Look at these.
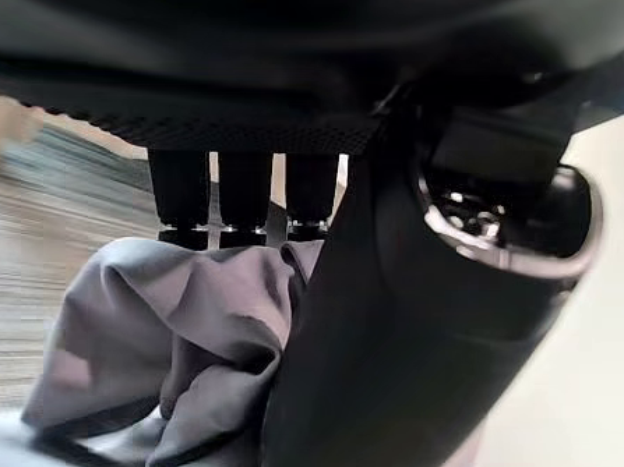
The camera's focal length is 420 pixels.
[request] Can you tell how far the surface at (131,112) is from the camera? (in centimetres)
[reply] Measured from the camera, the surface at (131,112) is 7.3 cm away.
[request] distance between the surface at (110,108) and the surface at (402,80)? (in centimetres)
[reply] The straight-line distance between the surface at (110,108) and the surface at (402,80) is 4.8 cm.
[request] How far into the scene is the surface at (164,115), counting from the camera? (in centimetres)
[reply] From the lens, the surface at (164,115) is about 7.4 cm away.
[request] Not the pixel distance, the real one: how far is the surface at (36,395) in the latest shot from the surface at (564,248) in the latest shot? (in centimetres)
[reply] The surface at (36,395) in the latest shot and the surface at (564,248) in the latest shot are 13.4 cm apart.
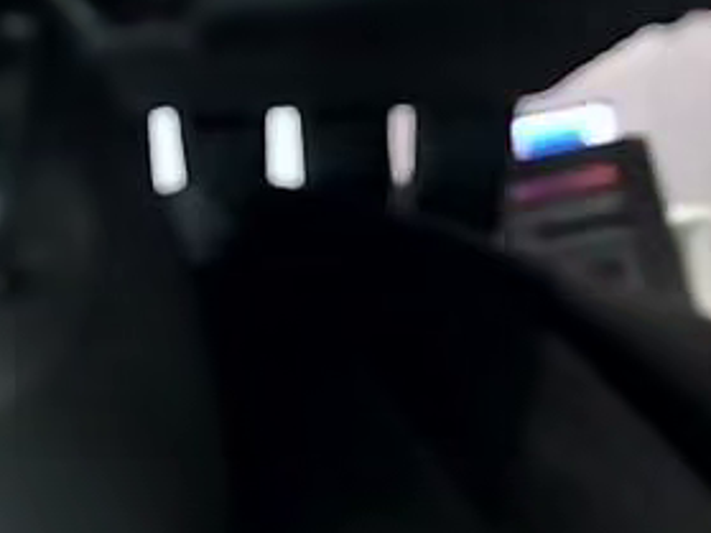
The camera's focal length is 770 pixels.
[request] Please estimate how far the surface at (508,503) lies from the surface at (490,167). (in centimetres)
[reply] The distance of the surface at (508,503) from the surface at (490,167) is about 8.7 cm.
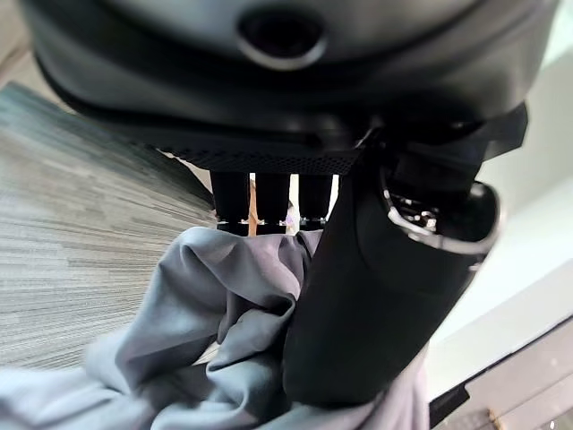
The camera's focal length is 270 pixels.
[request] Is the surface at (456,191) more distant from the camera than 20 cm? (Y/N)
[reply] N.
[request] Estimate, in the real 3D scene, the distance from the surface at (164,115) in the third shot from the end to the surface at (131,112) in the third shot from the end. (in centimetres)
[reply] The real-world distance between the surface at (164,115) in the third shot from the end and the surface at (131,112) in the third shot from the end is approximately 0.5 cm.
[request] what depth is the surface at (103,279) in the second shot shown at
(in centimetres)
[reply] Measured from the camera, the surface at (103,279) in the second shot shown is 6.4 cm away.
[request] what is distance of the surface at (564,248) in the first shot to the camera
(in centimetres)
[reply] Seen from the camera, the surface at (564,248) in the first shot lies at a depth of 6.8 cm.
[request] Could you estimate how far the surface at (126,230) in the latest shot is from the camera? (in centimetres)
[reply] The surface at (126,230) in the latest shot appears at a camera distance of 91.0 cm.
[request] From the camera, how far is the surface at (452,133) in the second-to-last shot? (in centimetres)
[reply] The depth at the surface at (452,133) in the second-to-last shot is 14.6 cm.
